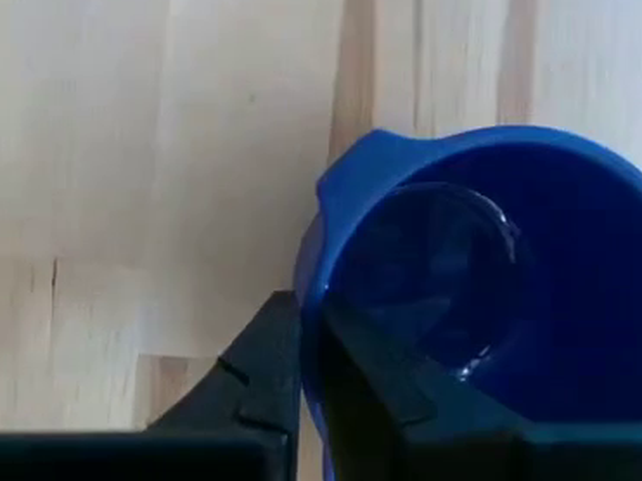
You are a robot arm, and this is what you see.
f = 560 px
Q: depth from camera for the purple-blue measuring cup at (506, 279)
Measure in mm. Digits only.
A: 153
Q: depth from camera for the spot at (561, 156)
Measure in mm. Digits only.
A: 117
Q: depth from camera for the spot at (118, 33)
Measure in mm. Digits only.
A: 132
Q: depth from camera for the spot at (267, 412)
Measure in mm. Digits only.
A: 62
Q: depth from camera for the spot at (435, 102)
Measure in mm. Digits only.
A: 150
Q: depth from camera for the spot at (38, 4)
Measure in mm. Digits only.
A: 127
